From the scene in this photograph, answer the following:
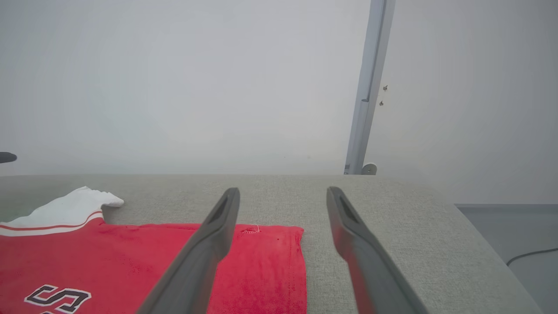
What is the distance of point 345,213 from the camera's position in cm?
8.2

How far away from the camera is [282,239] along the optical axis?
0.27 meters

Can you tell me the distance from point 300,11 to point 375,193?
1.279ft

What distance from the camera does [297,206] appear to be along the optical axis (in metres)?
0.33

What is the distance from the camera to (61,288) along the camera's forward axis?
214 millimetres

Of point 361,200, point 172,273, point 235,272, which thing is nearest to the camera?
point 172,273

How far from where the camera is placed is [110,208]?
13.42 inches

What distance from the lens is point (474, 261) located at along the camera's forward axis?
240mm

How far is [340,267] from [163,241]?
21.6 centimetres

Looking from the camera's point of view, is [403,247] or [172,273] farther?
[403,247]

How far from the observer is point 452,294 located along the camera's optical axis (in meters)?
0.21

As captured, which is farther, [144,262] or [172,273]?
[144,262]

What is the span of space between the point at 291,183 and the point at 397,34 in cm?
39.9

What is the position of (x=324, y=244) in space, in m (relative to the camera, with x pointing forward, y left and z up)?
(0.267, -0.058, -0.111)

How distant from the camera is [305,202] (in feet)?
1.10

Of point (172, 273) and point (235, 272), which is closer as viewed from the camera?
point (172, 273)

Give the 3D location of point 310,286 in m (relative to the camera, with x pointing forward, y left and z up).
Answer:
(0.225, -0.033, -0.138)

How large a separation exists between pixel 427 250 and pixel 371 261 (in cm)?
26.3

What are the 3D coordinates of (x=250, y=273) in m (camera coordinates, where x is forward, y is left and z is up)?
(0.228, 0.031, -0.126)

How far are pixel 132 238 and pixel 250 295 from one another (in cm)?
17.1

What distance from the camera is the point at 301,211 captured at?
1.043ft

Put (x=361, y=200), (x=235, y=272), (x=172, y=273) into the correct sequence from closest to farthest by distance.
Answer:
(x=172, y=273), (x=235, y=272), (x=361, y=200)

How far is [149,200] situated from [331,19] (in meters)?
0.50
